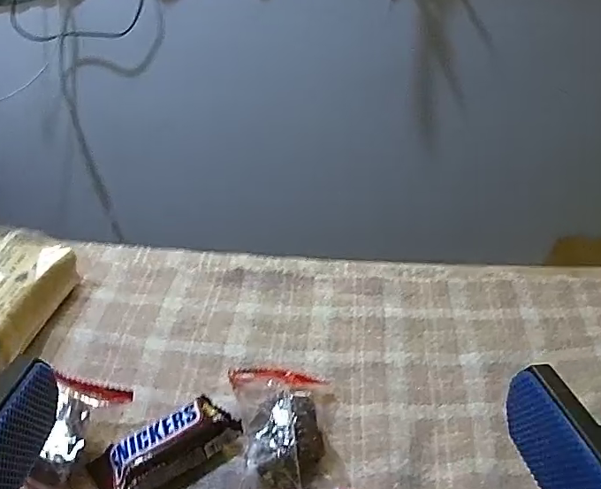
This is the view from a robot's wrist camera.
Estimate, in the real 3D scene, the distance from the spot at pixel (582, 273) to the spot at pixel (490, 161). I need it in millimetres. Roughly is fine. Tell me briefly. Roughly 419mm.
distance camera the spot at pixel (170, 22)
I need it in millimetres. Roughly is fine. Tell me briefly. Around 676mm.
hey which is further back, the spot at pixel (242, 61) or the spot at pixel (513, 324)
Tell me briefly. Looks like the spot at pixel (242, 61).
